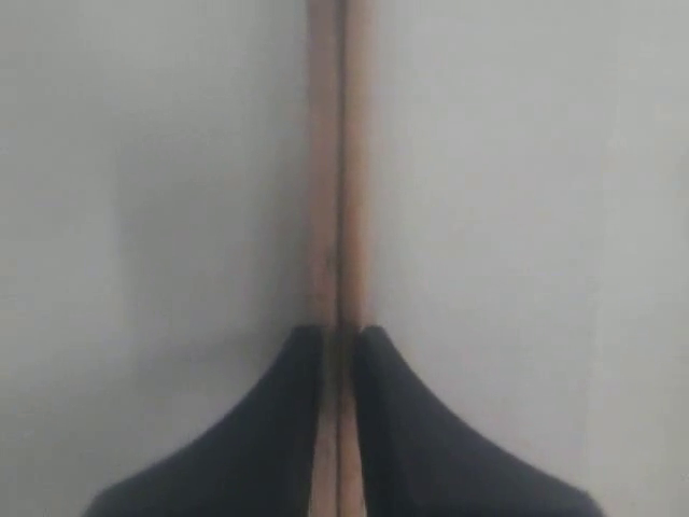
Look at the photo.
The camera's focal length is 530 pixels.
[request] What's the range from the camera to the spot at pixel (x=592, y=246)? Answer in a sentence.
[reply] Seen from the camera, the spot at pixel (x=592, y=246) lies at a depth of 5.6 inches.
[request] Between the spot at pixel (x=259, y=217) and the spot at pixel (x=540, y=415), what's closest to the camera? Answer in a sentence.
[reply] Between the spot at pixel (x=259, y=217) and the spot at pixel (x=540, y=415), the one closer to the camera is the spot at pixel (x=259, y=217).
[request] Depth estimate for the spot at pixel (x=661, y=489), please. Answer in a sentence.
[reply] The spot at pixel (x=661, y=489) appears at a camera distance of 6.4 inches.
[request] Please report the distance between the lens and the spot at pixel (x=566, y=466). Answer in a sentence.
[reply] The camera sees the spot at pixel (x=566, y=466) at a depth of 6.0 inches.
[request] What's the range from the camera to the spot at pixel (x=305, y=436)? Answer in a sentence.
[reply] From where the picture was taken, the spot at pixel (x=305, y=436) is about 2.8 inches away.
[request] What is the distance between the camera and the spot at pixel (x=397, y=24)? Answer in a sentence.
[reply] The camera sees the spot at pixel (x=397, y=24) at a depth of 4.7 inches.
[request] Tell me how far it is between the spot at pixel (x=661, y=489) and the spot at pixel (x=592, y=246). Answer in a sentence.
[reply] As the crow flies, the spot at pixel (x=661, y=489) to the spot at pixel (x=592, y=246) is 3.3 inches.
